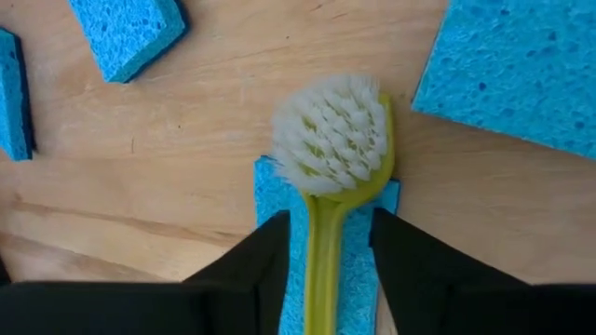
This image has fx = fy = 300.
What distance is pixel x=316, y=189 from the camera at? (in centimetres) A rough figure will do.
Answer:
Approximately 10 cm.
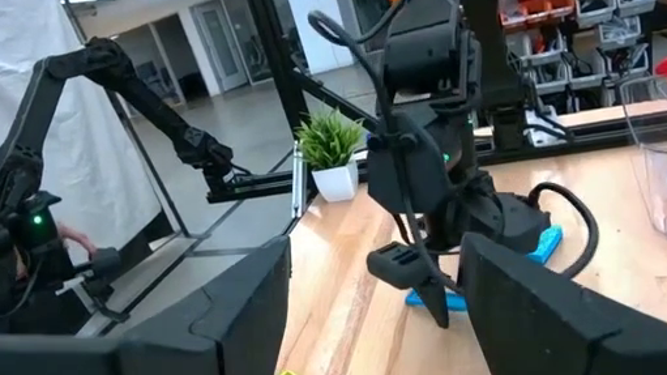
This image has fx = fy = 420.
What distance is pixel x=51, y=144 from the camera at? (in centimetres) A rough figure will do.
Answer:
Approximately 216 cm.
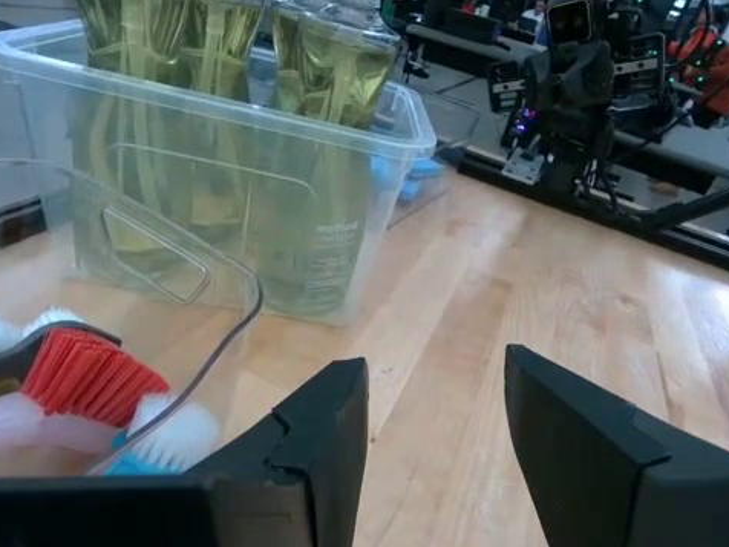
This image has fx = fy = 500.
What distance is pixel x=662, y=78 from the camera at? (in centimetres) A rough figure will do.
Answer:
Approximately 49 cm.
